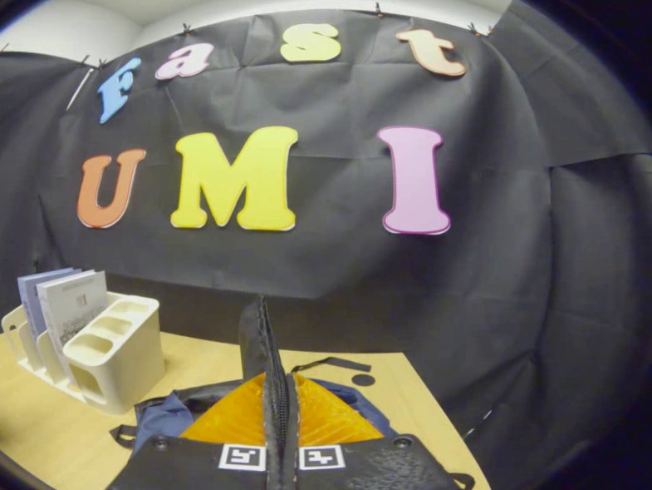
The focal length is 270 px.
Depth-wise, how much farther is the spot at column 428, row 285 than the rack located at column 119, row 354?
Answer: 32.7 cm
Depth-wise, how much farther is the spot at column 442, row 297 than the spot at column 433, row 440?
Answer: 29.7 cm
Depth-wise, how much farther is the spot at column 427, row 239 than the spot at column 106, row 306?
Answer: 17.3 cm
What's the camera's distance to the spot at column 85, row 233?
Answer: 66.7 cm
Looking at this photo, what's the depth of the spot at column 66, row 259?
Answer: 67.0 cm
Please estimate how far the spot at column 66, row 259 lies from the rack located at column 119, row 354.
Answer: 75.1 cm
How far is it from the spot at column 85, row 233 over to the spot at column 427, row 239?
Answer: 104.8 cm
